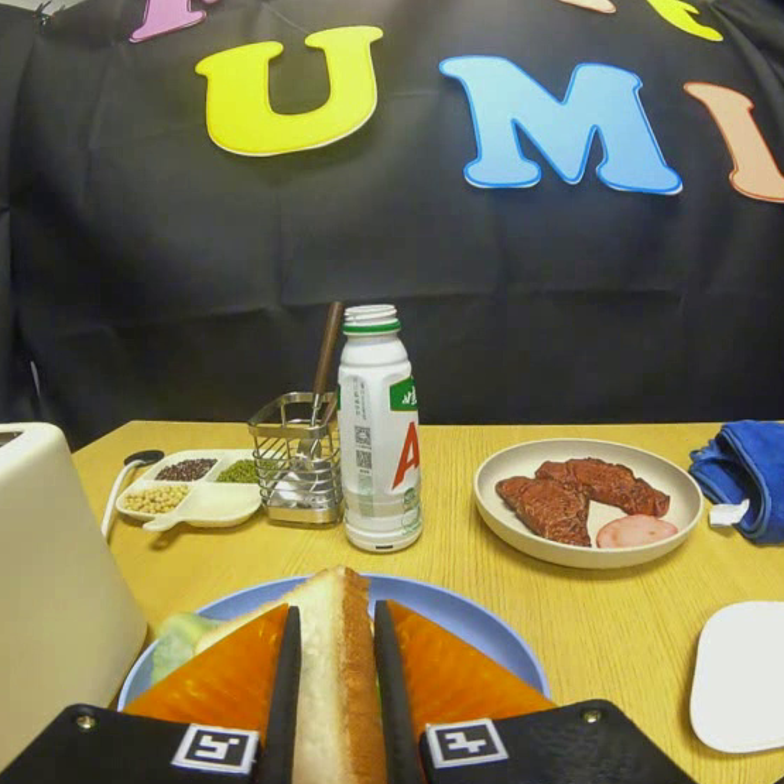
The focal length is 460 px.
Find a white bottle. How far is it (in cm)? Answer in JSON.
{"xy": [379, 428], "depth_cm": 31.4}
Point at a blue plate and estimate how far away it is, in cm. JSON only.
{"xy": [475, 626], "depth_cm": 21.8}
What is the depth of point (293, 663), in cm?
10.4
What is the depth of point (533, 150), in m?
0.51
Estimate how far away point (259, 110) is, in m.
0.55
